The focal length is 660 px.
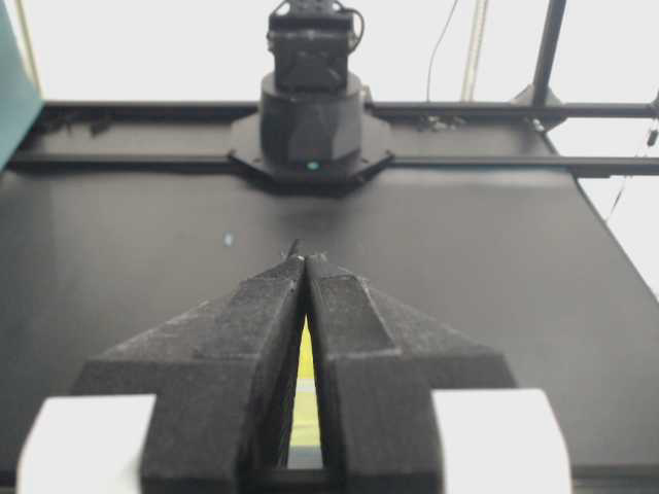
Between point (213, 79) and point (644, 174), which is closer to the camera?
point (644, 174)

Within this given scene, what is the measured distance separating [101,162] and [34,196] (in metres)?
0.087

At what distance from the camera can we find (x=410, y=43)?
41.98 inches

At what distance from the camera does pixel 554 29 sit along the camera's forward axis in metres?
0.858

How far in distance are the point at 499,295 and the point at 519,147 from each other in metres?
0.320

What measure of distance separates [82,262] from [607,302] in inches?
18.12

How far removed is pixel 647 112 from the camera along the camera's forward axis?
0.881m

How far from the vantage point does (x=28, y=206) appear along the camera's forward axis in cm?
68.5

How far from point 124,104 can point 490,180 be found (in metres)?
0.491

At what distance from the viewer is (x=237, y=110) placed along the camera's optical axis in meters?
0.881

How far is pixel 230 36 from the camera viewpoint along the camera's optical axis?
3.487ft

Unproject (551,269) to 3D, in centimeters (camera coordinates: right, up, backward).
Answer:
(21.1, -2.4, -59.2)

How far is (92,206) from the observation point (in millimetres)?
685

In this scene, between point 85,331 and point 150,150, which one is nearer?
point 85,331

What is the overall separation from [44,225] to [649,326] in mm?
559

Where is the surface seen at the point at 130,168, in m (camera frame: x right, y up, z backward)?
(-0.218, 0.087, -0.761)

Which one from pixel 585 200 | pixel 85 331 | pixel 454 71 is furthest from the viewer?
pixel 454 71

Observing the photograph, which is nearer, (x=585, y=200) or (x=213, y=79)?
(x=585, y=200)

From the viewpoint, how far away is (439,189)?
28.56 inches

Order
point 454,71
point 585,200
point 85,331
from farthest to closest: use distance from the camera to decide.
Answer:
point 454,71 > point 585,200 > point 85,331

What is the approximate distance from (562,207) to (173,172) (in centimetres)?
43.3

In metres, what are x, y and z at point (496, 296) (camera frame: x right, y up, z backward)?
(0.151, -0.046, -0.554)

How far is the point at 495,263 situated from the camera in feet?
1.959
